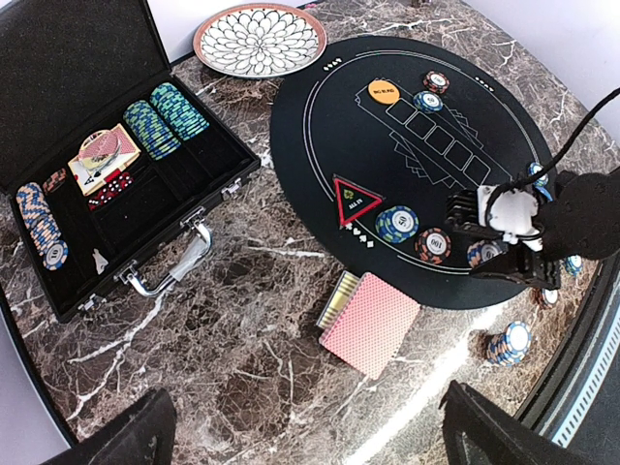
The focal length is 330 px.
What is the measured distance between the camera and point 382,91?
18.30 inches

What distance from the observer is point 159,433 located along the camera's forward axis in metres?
0.080

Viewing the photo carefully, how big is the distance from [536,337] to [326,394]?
0.291 meters

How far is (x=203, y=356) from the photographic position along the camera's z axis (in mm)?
323

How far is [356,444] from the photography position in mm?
301

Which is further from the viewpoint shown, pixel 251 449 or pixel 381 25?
pixel 381 25

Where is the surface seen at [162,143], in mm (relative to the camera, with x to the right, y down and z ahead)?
(-167, -107, 365)

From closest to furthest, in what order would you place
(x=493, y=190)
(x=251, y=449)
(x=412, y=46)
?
1. (x=493, y=190)
2. (x=251, y=449)
3. (x=412, y=46)

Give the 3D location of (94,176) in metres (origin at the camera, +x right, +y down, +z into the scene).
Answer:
(-0.256, -0.070, 0.353)

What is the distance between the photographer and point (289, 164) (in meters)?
0.407

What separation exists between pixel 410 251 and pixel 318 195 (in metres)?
0.128

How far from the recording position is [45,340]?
0.305 meters

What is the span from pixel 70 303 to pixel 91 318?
0.116 ft

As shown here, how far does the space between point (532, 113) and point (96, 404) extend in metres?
0.819

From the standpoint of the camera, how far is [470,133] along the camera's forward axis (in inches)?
17.98

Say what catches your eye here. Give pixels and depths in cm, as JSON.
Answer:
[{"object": "open black case", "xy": [107, 184], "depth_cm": 35.7}, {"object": "orange button", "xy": [384, 91], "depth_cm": 46.5}, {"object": "red triangle marker", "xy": [356, 201], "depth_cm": 39.2}, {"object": "red-backed card deck", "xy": [373, 323], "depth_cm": 31.4}, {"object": "patterned dish", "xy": [260, 40], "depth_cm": 48.1}]

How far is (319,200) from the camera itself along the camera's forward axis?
39.3 cm

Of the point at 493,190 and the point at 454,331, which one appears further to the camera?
the point at 454,331
